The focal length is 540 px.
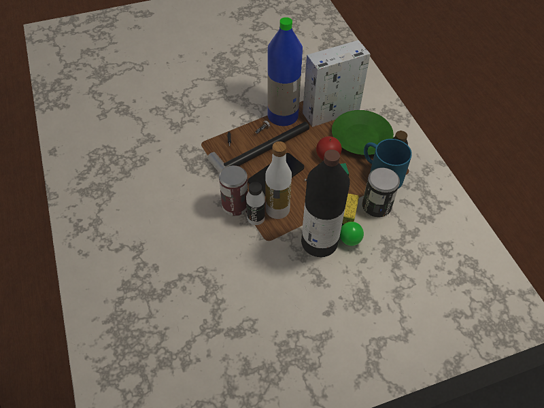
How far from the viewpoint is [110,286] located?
122.6cm

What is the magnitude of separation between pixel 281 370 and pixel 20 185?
6.331 feet

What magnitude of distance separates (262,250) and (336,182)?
0.299 metres

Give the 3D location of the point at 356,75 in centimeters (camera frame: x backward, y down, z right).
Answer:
(-143.6, -33.9, 22.4)

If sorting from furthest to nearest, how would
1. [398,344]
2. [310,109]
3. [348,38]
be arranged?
[348,38] → [310,109] → [398,344]

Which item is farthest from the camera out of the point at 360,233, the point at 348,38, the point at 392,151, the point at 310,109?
the point at 348,38

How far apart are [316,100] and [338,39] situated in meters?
0.416

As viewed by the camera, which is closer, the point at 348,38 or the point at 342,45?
the point at 342,45

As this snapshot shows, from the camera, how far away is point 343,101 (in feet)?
4.902

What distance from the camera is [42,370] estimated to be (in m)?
2.042

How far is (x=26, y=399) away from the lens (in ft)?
6.494

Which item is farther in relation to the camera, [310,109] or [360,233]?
[310,109]

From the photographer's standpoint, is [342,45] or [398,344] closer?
[398,344]

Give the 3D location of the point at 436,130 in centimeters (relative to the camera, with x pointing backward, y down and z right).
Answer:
(-278.9, -37.5, 84.3)

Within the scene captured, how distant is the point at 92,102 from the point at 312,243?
800 millimetres

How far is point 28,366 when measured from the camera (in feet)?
6.733

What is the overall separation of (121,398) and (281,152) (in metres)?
0.596

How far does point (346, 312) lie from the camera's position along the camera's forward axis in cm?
119.3

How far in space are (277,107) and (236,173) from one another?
297mm

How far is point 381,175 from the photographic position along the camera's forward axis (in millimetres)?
1281

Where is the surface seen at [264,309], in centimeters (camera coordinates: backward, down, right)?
(-119.5, 23.3, -1.7)

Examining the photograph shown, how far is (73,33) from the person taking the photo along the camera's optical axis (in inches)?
69.43

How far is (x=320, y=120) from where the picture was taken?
1.514 meters
